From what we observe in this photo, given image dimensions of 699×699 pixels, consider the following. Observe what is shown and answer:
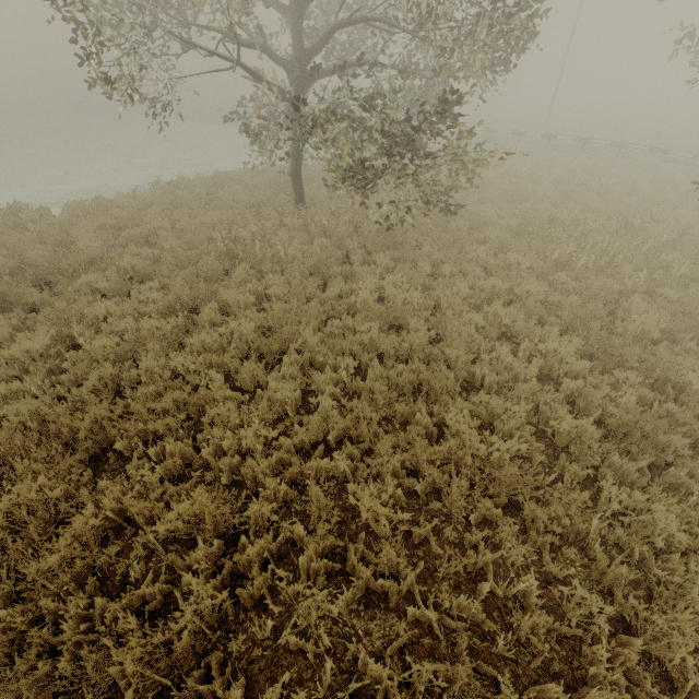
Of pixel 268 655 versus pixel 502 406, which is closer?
pixel 268 655

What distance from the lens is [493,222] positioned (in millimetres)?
10906

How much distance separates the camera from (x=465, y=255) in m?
9.38

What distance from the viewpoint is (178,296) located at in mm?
6988

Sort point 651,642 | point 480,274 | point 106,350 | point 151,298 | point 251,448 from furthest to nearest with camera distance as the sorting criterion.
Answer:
point 480,274, point 151,298, point 106,350, point 251,448, point 651,642

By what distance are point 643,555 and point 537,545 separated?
1.03 m

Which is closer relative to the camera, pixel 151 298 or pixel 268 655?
pixel 268 655

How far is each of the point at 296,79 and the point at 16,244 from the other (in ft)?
29.9

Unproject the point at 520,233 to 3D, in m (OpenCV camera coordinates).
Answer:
(4.94, -3.36, 10.11)

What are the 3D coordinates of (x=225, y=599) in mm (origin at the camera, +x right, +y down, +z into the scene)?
(-1110, 2234, 3129)

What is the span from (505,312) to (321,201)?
9.10 m

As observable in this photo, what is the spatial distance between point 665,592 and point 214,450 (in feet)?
16.0

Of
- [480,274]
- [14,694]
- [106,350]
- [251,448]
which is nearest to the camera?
[14,694]

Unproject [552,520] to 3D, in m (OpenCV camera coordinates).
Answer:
(2.24, 1.89, 3.87)

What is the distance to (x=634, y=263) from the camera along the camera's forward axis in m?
8.74

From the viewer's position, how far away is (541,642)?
2.97 metres

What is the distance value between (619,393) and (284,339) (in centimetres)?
535

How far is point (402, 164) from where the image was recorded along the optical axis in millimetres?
7723

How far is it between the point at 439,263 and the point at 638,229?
21.7ft

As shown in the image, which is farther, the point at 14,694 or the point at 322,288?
the point at 322,288

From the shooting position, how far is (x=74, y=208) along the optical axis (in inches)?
490

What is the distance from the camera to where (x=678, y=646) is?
107 inches
